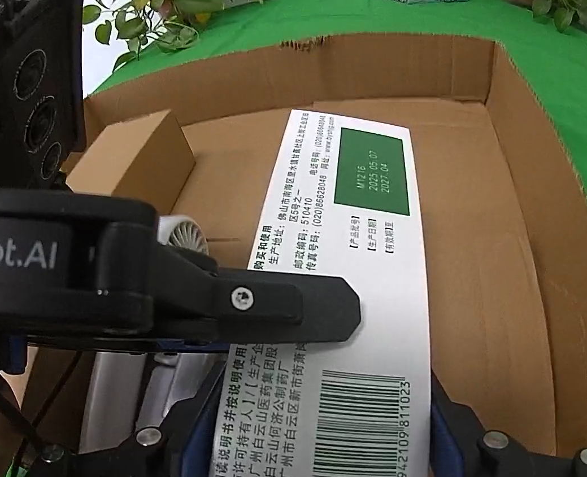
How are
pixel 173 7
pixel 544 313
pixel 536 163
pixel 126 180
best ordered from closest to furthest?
pixel 544 313, pixel 536 163, pixel 126 180, pixel 173 7

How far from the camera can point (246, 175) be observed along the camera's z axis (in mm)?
289

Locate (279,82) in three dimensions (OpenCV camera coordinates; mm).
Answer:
(-16, -156, 324)

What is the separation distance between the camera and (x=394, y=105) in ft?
1.00

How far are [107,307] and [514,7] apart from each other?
959 mm

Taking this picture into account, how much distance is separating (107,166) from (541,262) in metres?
0.31

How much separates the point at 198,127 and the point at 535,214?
0.34m

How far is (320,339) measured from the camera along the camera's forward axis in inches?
3.94

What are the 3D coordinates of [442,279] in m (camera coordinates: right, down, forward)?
(0.087, 0.023, 0.189)

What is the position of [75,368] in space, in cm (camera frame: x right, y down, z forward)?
(-13.2, 7.2, 16.8)

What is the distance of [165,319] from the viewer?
74 mm

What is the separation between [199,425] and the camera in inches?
3.22

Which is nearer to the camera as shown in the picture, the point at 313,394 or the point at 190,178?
the point at 313,394

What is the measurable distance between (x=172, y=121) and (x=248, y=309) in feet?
0.79

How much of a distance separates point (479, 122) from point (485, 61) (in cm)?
6.1

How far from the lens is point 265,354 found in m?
0.10

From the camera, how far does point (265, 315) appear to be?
90 mm

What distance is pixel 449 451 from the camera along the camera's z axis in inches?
2.81

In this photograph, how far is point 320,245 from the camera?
12.9 cm

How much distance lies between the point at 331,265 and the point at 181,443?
78mm

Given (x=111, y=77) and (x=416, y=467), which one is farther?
(x=111, y=77)

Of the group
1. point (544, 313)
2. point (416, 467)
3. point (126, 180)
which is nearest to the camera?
point (416, 467)

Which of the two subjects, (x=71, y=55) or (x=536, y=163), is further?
(x=536, y=163)
